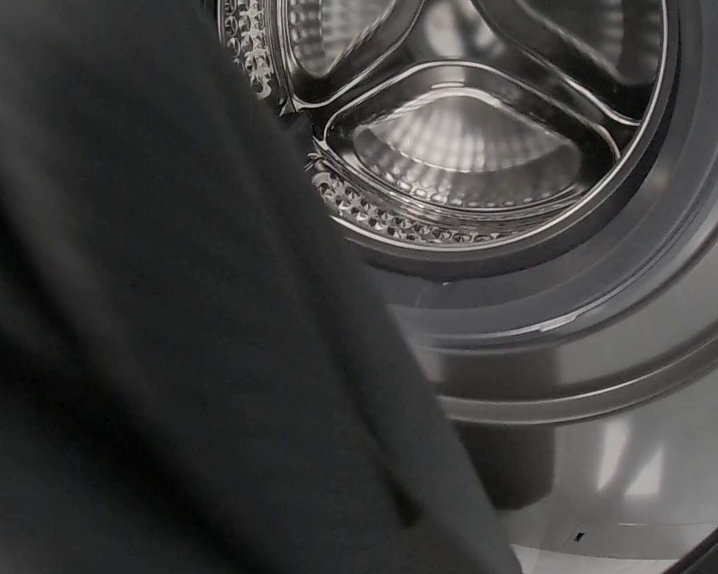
Identify whichever of point (546, 245) and point (350, 58) lies farther from the camera.
Answer: point (350, 58)
Identify whichever of point (498, 36) and point (513, 132) lies farther from the camera.
Answer: point (513, 132)
Identify whichever of point (399, 269) and point (482, 116) lies farther from the camera.
Answer: point (482, 116)
Please compute the straight-line distance between point (399, 269) and point (350, 58).
Answer: approximately 11.9 inches
How much distance separates the camera from point (560, 237)?
Answer: approximately 8.4 inches
Judging from the image, how far is point (513, 132) from point (482, 116)?
Answer: approximately 1.6 inches
